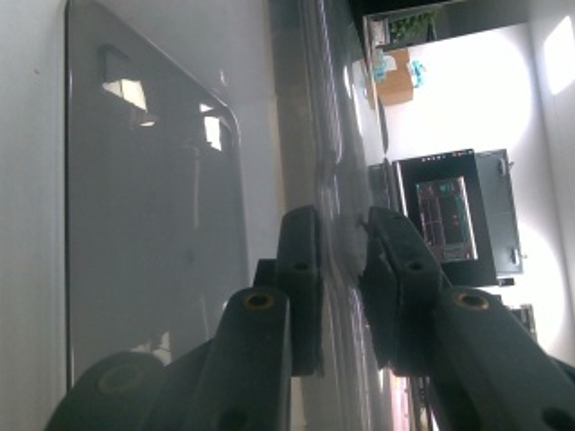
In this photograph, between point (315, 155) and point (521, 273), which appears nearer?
point (315, 155)

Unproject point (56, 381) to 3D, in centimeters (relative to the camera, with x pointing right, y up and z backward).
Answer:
(-7.7, -5.5, -13.3)

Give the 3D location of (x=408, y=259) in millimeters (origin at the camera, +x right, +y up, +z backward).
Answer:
(24, -9, -77)

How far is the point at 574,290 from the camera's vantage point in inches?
134.54

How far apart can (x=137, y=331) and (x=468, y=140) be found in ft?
13.345

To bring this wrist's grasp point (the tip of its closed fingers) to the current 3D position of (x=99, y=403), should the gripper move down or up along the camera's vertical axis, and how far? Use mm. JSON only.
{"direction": "down", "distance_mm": 18}

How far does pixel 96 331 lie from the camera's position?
0.489 ft

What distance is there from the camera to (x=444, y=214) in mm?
1691

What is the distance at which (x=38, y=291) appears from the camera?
132 mm

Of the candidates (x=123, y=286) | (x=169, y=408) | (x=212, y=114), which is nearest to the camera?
(x=169, y=408)

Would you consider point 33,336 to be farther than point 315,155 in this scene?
Yes

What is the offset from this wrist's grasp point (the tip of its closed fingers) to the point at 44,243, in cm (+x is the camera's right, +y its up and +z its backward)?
(-9.7, -0.3, -2.4)

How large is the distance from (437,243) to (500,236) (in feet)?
7.497

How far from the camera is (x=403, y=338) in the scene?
0.248 ft

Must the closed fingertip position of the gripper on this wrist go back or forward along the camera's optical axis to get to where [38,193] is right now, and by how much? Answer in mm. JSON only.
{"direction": "forward", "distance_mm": 25}

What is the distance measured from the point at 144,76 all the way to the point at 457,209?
1.689m

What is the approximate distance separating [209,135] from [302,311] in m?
0.205

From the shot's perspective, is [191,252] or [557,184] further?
[557,184]

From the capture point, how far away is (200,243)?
23.3cm

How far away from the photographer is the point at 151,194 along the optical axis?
195 millimetres

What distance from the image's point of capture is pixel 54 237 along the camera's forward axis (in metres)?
0.140

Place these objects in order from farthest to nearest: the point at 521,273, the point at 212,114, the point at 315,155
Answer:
the point at 521,273 > the point at 212,114 > the point at 315,155

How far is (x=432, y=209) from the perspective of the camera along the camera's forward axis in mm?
1710

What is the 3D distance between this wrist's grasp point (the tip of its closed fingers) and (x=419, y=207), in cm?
171.8

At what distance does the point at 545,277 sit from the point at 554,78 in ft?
6.010

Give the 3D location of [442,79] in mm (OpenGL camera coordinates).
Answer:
(1570, 1369, -3843)
